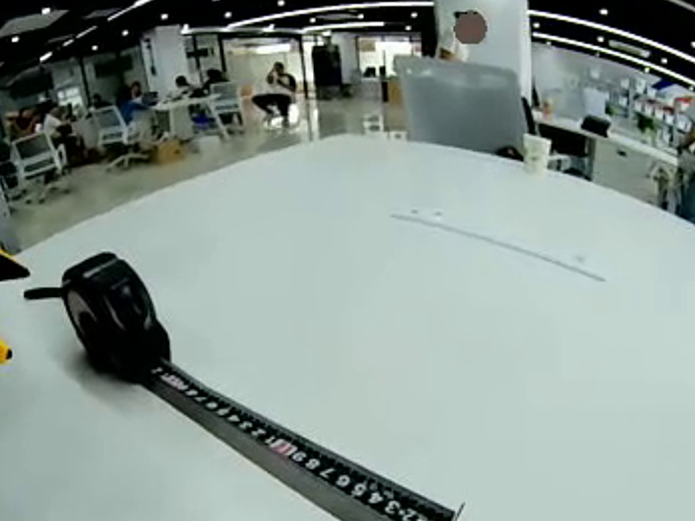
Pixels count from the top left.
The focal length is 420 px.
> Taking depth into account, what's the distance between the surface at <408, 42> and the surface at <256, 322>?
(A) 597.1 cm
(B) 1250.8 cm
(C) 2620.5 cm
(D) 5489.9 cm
A
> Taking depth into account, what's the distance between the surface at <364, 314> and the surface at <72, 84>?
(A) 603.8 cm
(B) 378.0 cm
A
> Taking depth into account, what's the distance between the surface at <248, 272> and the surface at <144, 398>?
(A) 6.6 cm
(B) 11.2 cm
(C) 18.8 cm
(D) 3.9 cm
C
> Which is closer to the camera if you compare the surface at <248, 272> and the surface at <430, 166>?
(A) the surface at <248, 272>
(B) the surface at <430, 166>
A
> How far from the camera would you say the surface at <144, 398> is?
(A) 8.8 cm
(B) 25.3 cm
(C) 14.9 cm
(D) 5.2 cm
B
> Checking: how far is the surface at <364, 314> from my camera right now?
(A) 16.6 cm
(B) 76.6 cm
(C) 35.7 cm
C
